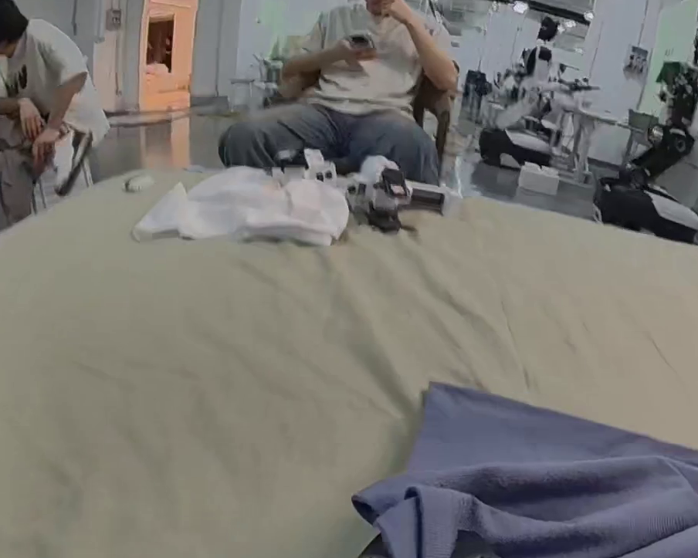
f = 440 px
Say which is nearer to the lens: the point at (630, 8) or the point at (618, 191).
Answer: point at (618, 191)
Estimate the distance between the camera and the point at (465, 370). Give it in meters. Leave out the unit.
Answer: 0.40
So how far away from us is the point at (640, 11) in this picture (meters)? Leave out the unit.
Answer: 4.20
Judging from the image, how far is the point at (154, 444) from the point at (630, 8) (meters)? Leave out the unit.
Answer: 6.55
